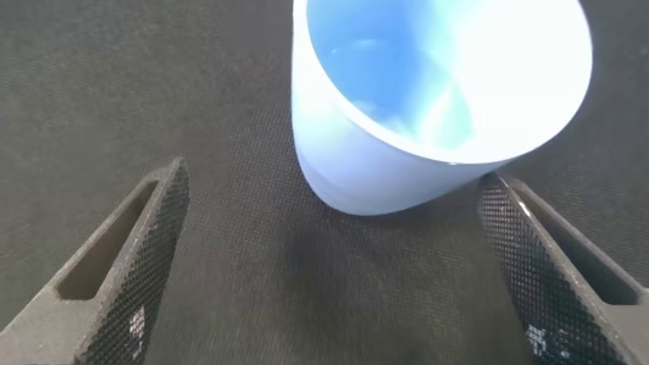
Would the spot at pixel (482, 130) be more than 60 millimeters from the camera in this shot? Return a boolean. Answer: true
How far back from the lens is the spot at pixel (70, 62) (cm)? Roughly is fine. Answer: The spot at pixel (70, 62) sits about 19 centimeters away.
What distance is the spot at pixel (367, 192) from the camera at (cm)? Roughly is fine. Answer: I'd estimate 13 centimeters.
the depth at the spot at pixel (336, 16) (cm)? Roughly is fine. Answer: Its depth is about 14 centimeters.
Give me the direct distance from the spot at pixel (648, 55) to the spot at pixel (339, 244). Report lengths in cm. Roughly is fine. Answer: ~22 centimeters
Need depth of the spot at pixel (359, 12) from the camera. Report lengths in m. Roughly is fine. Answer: About 0.14 meters from the camera.
